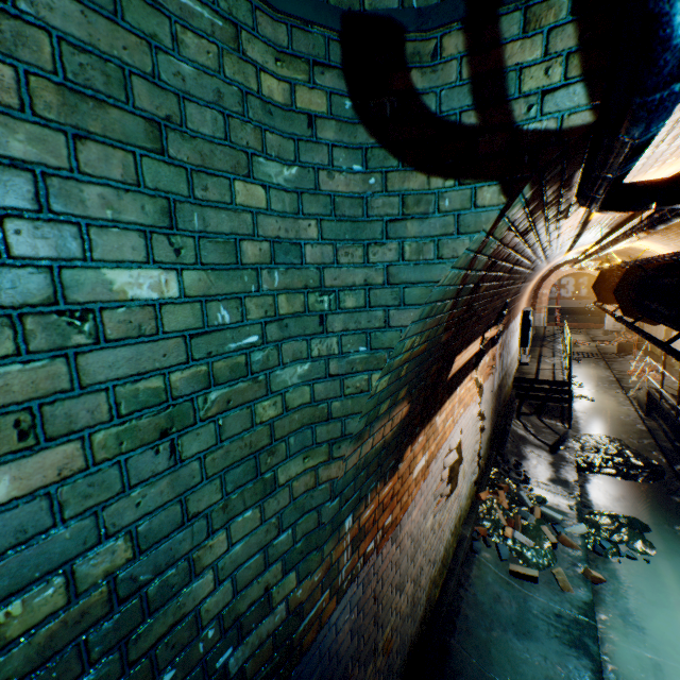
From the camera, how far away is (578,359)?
1512cm

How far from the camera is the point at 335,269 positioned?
4.52ft

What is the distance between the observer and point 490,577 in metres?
4.18

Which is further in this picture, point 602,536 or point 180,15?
point 602,536

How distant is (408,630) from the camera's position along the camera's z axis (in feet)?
9.17

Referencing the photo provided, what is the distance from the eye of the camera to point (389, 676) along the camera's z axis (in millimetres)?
2463

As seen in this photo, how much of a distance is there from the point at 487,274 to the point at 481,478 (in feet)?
14.7

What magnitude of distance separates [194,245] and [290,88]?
0.71m

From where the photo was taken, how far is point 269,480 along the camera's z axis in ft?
4.14

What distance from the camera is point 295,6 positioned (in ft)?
3.85

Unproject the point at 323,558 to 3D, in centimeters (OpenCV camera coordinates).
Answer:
(-7, 99, 155)

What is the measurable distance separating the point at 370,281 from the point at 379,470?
45.8 inches

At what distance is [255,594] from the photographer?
4.08 feet

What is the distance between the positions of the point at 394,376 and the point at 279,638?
1.19 m

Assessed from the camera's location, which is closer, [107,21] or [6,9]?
[6,9]

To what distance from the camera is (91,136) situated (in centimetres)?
76

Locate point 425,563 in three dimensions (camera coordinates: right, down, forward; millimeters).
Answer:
(788, 2060, 3131)

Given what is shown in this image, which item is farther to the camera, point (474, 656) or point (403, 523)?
point (474, 656)

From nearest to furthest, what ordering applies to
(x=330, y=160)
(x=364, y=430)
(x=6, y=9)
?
1. (x=6, y=9)
2. (x=330, y=160)
3. (x=364, y=430)

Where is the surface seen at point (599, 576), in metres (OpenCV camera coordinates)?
(3.37, 3.07, 4.41)

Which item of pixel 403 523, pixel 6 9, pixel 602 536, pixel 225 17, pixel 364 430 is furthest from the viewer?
pixel 602 536

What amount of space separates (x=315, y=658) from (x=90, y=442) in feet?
5.17

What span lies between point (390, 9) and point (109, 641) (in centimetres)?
217
